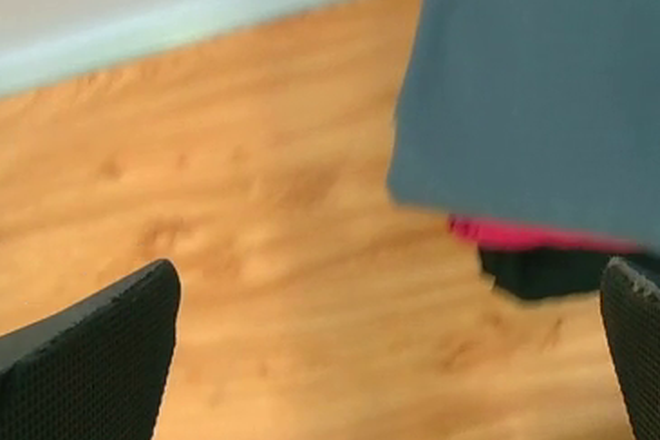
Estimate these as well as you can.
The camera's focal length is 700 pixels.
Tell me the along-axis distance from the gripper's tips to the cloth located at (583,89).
Approximately 22.7 cm.
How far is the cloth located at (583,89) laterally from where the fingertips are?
Right: 10.9 cm.
